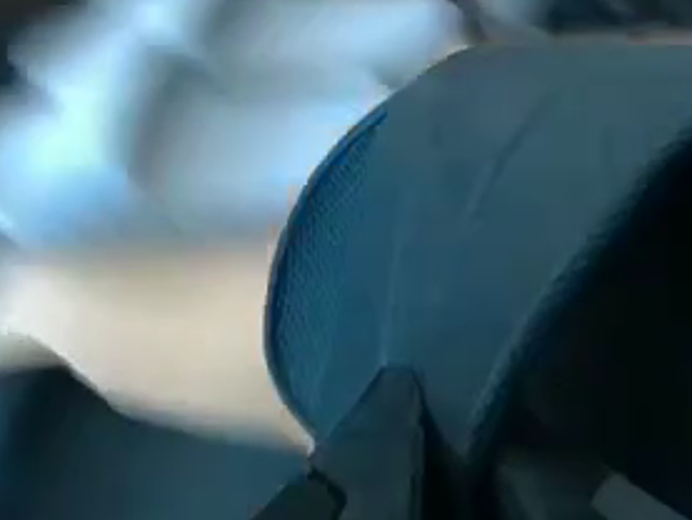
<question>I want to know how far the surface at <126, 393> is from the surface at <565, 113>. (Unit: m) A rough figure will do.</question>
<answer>0.29 meters</answer>
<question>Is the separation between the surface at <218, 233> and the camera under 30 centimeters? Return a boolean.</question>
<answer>false</answer>
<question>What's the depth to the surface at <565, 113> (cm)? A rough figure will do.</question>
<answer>10 centimeters</answer>
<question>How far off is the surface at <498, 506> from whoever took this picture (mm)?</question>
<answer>73 millimeters</answer>
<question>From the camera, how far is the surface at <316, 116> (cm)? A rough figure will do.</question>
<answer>41 centimeters</answer>
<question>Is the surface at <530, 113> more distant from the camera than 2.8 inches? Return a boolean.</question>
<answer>true</answer>
